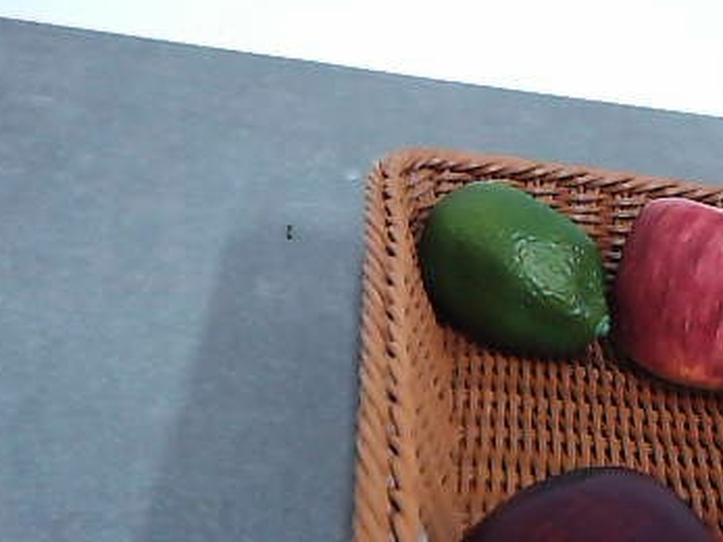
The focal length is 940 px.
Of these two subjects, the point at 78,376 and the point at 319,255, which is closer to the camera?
the point at 78,376

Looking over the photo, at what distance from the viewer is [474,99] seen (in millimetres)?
701

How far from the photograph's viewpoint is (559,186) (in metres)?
0.412

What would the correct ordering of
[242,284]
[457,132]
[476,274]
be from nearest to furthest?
1. [476,274]
2. [242,284]
3. [457,132]

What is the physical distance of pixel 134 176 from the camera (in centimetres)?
51.0

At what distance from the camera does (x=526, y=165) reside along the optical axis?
1.348 feet

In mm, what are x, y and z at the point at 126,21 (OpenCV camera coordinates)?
(-167, -176, 717)

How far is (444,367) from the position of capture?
1.157 ft

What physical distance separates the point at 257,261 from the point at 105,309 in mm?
77

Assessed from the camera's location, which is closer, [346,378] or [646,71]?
[346,378]

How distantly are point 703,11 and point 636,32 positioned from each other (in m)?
0.050

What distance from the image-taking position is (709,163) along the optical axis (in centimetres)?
64.3

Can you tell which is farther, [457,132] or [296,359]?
[457,132]

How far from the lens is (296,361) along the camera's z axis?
37.3 cm

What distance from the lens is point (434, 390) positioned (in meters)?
0.314

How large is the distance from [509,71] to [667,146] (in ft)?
0.451

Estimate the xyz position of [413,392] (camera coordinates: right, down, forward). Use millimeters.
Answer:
(14, 34, 261)

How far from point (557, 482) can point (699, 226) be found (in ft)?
0.501

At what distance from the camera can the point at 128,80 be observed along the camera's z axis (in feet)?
2.089

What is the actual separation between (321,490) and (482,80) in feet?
1.603

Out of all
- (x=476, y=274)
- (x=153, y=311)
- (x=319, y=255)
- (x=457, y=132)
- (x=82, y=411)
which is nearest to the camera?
(x=82, y=411)

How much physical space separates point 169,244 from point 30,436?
0.480ft

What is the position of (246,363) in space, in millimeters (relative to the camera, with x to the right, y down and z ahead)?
(-44, 36, 369)
